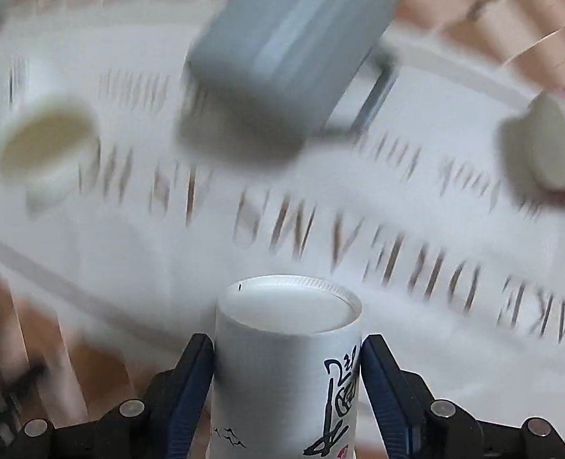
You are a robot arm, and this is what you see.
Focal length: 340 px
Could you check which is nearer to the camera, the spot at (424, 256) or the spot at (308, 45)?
the spot at (308, 45)

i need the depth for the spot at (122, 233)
approx. 22.1 cm

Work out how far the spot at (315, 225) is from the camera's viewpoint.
approx. 20.8 cm

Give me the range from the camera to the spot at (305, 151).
approx. 21.3 cm

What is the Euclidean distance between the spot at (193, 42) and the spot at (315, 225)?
approx. 17.3 cm

